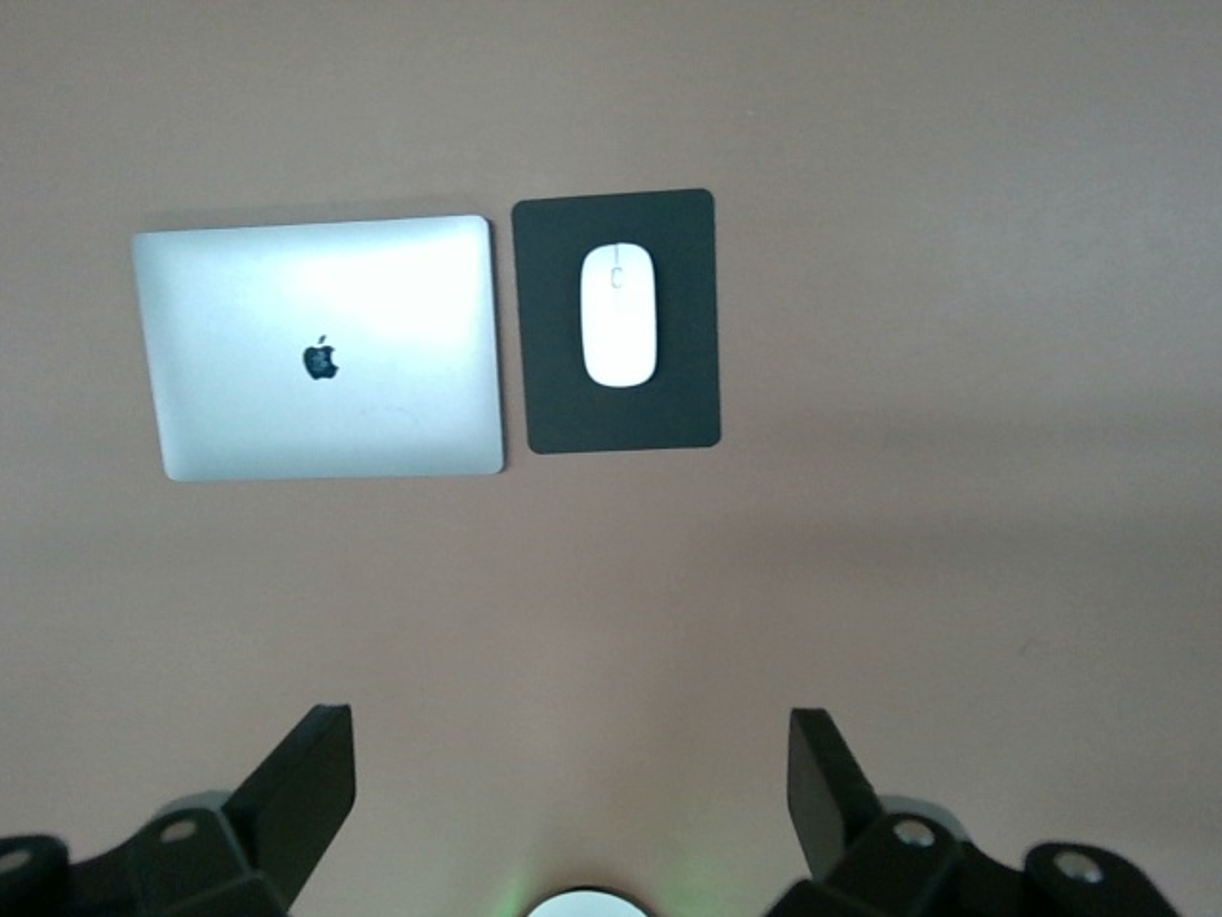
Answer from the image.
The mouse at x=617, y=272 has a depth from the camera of 58.3 centimetres.
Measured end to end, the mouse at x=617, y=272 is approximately 11.3 centimetres.
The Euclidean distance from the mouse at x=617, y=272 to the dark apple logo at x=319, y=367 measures 26.6 centimetres.
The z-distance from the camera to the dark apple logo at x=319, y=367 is 62.6 centimetres.
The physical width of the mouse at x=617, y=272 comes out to 5.9 centimetres.
